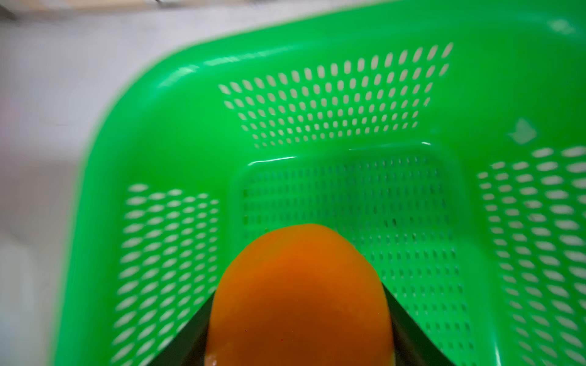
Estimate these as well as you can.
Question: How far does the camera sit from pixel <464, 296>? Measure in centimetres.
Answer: 15.2 centimetres

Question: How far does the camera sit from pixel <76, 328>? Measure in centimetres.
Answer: 9.3 centimetres

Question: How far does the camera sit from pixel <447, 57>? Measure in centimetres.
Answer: 11.2 centimetres

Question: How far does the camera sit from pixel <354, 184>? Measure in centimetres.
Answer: 17.6 centimetres

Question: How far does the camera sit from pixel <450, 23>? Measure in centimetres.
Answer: 9.8 centimetres

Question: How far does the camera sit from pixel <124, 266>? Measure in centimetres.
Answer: 11.3 centimetres

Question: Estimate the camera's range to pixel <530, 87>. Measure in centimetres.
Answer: 10.6 centimetres

